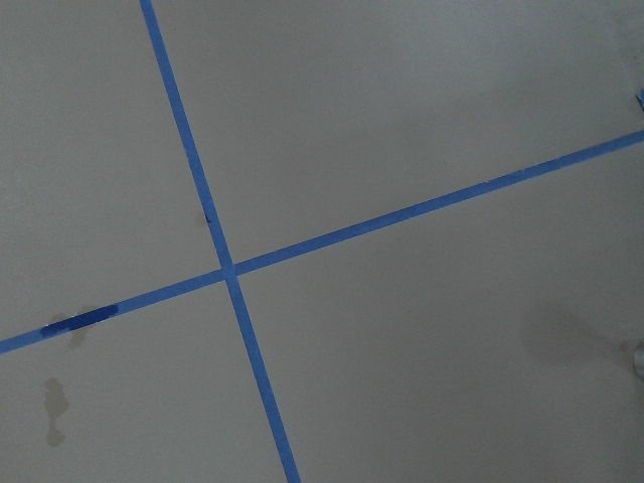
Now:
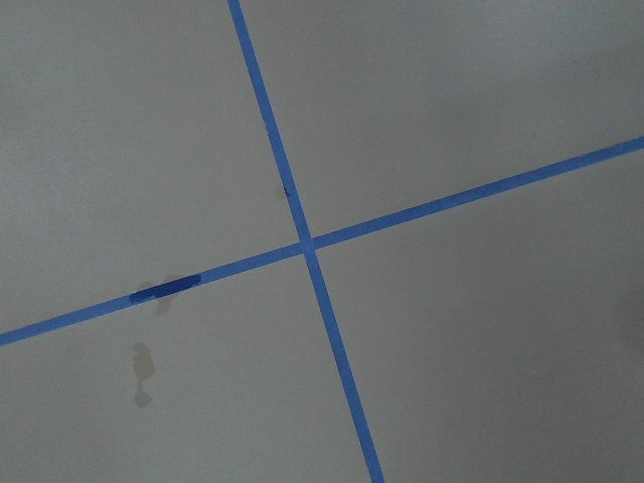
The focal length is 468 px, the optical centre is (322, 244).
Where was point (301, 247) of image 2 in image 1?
[222, 273]
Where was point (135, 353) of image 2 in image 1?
[47, 389]
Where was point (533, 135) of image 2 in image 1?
[445, 162]
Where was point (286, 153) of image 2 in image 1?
[206, 179]
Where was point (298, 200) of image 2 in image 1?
[219, 226]
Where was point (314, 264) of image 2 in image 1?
[236, 290]
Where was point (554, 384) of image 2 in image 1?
[470, 400]
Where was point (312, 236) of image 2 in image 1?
[233, 263]
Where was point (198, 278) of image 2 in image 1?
[115, 308]
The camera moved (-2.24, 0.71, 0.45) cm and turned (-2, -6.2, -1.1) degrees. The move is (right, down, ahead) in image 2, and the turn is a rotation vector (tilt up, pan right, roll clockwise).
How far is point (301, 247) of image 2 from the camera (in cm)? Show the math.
Match in image 1: (222, 273)
Lens distortion: small
Corrected for the turn = (222, 273) rotated by (2, 6.2, 1.1) degrees = (274, 255)
Shift in x = 274 - 301 = -27 px
Pixels from centre = 274 - 322 = -48 px
Depth = (focal length * move right - pixels from centre * move ahead) / shift = (468 * (-2.24) - (-48) * 0.45) / (-27) = (-1048.32 - (-21.6)) / (-27) = -1026.72 / (-27) = 38.0 cm
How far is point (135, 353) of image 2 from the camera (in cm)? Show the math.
Match in image 1: (47, 389)
Lens distortion: small
Corrected for the turn = (47, 389) rotated by (2, 6.2, 1.1) degrees = (111, 359)
Shift in x = 111 - 135 = -24 px
Pixels from centre = 111 - 322 = -211 px
Depth = (focal length * move right - pixels from centre * move ahead) / shift = (468 * (-2.24) - (-211) * 0.45) / (-24) = (-1048.32 - (-94.95)) / (-24) = -953.37 / (-24) = 39.7 cm
